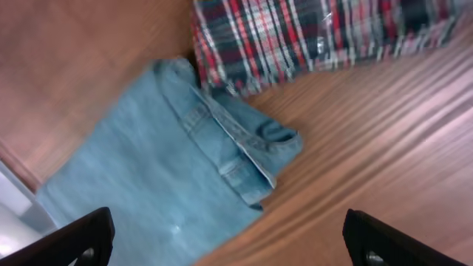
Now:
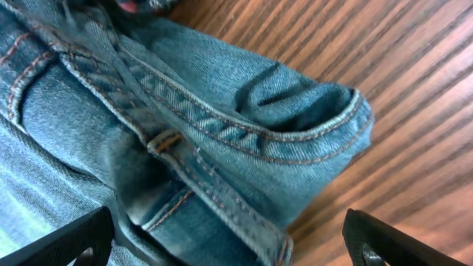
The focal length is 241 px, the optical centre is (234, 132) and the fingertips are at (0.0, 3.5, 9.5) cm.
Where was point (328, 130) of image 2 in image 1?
[289, 145]
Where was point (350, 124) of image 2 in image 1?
[295, 142]
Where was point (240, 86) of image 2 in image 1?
[258, 126]
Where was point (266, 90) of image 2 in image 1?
[268, 129]
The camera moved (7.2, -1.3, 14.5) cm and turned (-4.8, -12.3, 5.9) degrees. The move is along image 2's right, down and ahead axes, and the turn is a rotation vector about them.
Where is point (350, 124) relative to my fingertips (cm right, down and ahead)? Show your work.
In image 1: (295, 142)
Lens distortion: small, but the shift is too small to rely on once the turn is undone
Depth ≈ 8.1 cm
Right of the camera = (x - centre x) × depth / focal length = (350 - 234) × 8.1 / 241 = 3.9 cm
Down from the camera = (y - centre y) × depth / focal length = (124 - 132) × 8.1 / 241 = -0.3 cm
From the fingertips = (right, down, depth) - fingertips = (3.9, -0.3, 8.1) - (0.0, 3.5, 9.5) = (3.9, -3.8, -1.4) cm
Between the fingers? no
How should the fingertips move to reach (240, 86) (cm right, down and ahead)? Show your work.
In image 1: (258, 126)
Lens distortion: small
Corrected for the turn = (258, 126) rotated by (4.8, 12.3, -5.9) degrees = (311, 100)
Disparity in x = 311 - 240 = 71 px
Pixels from centre = 311 - 234 = 77 px
Depth = (focal length × move right - pixels from centre × move ahead) / disparity = (241 × 7.2 - 77 × 14.5) / 71 = (1735.2 - 1116.5) / 71 = 618.7 / 71 = 8.7 cm
Right of the camera = (x - centre x) × depth / focal length = (240 - 234) × 8.7 / 241 = 0.2 cm
Down from the camera = (y - centre y) × depth / focal length = (86 - 132) × 8.7 / 241 = -1.7 cm
From the fingertips = (right, down, depth) - fingertips = (0.2, -1.7, 8.7) - (0.0, 3.5, 9.5) = (0.2, -5.2, -0.8) cm
Between the fingers? no
